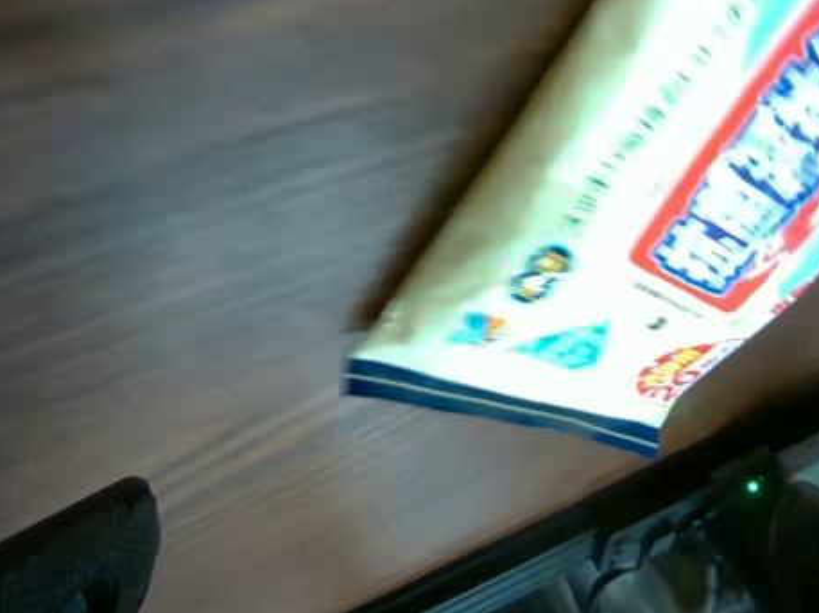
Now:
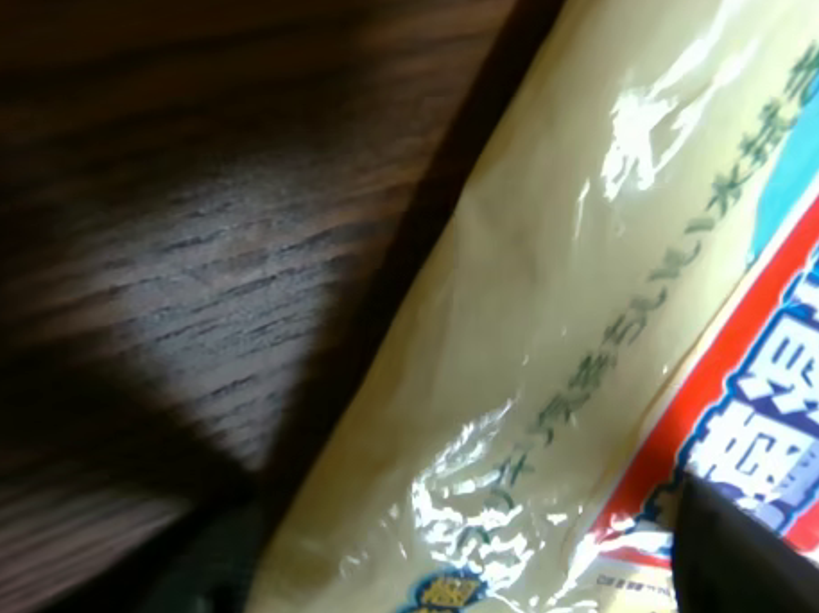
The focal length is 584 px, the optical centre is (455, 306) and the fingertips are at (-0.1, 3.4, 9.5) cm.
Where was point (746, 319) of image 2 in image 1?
[737, 112]
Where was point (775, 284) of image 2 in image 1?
[756, 89]
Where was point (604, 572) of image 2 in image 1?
[642, 281]
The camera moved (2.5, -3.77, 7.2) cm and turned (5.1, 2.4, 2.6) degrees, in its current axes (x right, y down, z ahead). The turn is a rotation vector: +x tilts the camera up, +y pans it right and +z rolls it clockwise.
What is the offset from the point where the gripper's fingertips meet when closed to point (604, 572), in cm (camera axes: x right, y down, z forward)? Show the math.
Same point in image 1: (642, 281)
Lens distortion: small
Without the rotation = (642, 281) rotated by (-5.1, -2.4, -2.6) degrees = (615, 325)
Disparity in y = 325 - 572 = -247 px
Pixels from centre = 325 - 306 = 19 px
Depth = (focal length * move down - pixels from centre * move ahead) / disparity = (584 * (-3.77) - 19 * 7.2) / (-247) = (-2201.68 - 136.8) / (-247) = -2338.48 / (-247) = 9.5 cm
Right of the camera = (x - centre x) * depth / focal length = (604 - 455) * 9.5 / 584 = 2.4 cm
Down from the camera = (y - centre y) * depth / focal length = (572 - 306) * 9.5 / 584 = 4.3 cm
From the fingertips = (right, down, depth) - fingertips = (2.4, 4.3, 9.5) - (-0.1, 3.4, 9.5) = (2.5, 0.9, 0.0) cm
Between the fingers? maybe
